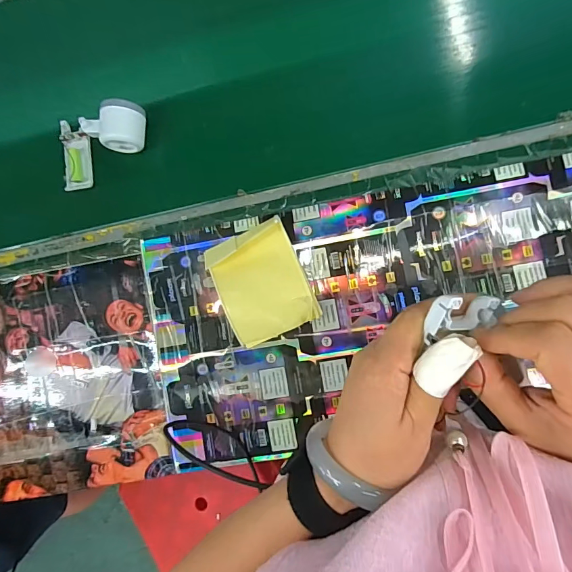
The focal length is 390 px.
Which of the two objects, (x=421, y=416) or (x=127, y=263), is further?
(x=127, y=263)

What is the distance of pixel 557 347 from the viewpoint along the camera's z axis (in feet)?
0.61

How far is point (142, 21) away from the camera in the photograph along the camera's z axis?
24.69 inches

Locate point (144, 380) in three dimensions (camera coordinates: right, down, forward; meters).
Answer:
(-0.195, 0.131, 0.537)

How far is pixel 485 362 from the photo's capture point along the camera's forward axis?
21.8cm

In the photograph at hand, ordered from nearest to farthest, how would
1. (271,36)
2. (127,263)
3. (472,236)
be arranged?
(472,236) → (127,263) → (271,36)

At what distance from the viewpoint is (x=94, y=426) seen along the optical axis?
0.55 meters

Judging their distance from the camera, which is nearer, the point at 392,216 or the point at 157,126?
the point at 392,216

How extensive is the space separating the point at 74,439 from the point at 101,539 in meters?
1.13

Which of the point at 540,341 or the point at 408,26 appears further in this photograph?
the point at 408,26

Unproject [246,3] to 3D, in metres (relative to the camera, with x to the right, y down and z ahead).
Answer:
(-0.062, -0.443, 0.611)

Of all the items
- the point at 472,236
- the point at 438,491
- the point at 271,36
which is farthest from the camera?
the point at 271,36

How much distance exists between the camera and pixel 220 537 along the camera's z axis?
0.27 m

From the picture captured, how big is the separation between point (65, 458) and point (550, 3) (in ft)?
4.00

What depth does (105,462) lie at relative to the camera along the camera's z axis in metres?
0.55

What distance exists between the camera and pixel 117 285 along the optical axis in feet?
1.80

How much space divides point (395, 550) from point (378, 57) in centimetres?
70.8

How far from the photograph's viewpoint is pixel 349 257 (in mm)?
506

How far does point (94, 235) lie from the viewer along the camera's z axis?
1.829 ft

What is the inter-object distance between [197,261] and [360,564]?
415 millimetres

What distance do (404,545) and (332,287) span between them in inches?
13.40

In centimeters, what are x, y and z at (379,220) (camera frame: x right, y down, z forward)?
(12.0, -8.4, 49.9)

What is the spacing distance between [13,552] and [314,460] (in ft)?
3.00
